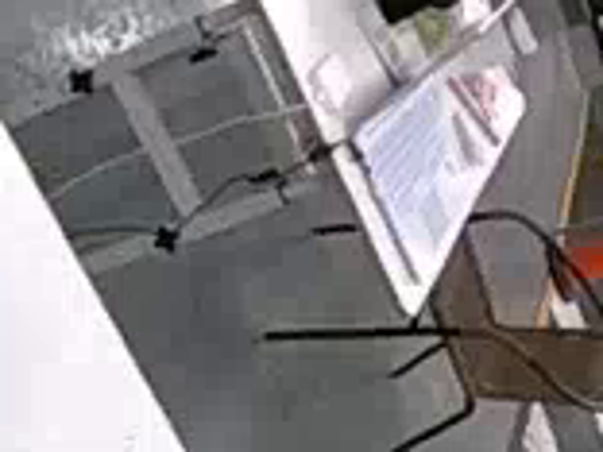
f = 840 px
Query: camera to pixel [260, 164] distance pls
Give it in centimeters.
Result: approx. 234 cm
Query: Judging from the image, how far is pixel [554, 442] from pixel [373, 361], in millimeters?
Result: approx. 1810 mm
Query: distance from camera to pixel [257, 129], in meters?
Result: approx. 2.36 m
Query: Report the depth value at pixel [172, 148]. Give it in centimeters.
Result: approx. 136 cm
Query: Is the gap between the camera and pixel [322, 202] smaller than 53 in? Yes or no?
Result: no
